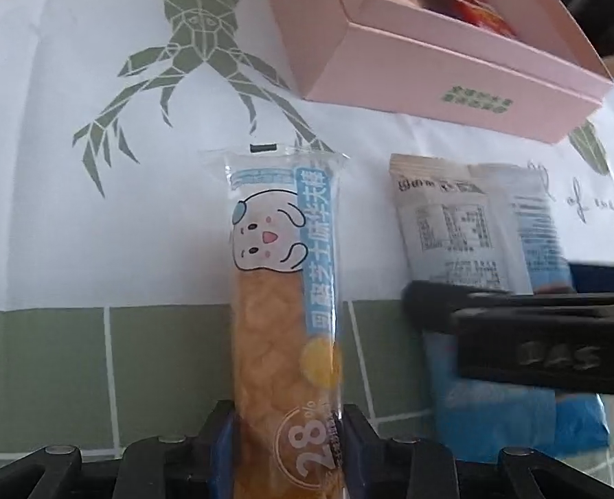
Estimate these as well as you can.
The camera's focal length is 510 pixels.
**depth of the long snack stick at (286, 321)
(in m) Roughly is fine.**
Around 0.14 m.

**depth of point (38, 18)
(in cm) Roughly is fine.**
Around 21 cm.

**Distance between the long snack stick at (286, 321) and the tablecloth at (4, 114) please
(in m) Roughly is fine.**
Around 0.15 m.

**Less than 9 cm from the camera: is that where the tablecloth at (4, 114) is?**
No.

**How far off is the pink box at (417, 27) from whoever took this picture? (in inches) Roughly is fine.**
Around 8 in.

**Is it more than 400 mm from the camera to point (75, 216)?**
No.

